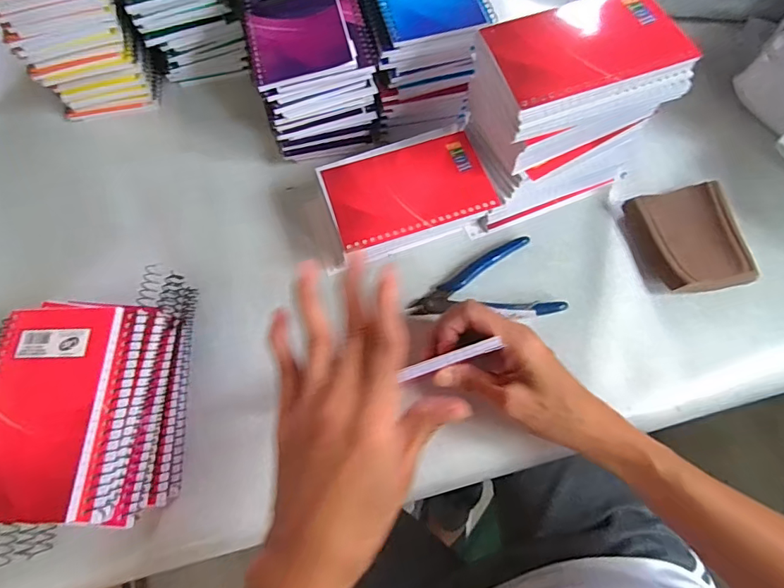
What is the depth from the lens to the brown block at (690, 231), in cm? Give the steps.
Edge pixels: (632, 253), (739, 229)
Physical size across the line of sight ≈ 9.3 cm
Size in the image = sqrt((739 - 632)^2 + (253 - 229)^2) = 110 px
Focal length ≈ 480 px
Depth = focal length * physical size / size in the image = 480 * 9.3 / 110 = 40.6 cm
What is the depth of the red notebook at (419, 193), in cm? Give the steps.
Edge pixels: (331, 218), (484, 168)
Physical size across the line of sight ≈ 13.2 cm
Size in the image = sqrt((484 - 331)^2 + (218 - 168)^2) = 161 px
Depth = focal length * physical size / size in the image = 480 * 13.2 / 161 = 39.4 cm
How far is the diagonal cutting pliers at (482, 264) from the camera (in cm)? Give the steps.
Edge pixels: (409, 304), (568, 304)
Physical size across the line of sight ≈ 13.4 cm
Size in the image = 568 - 409 = 159 px
Depth = focal length * physical size / size in the image = 480 * 13.4 / 159 = 40.5 cm
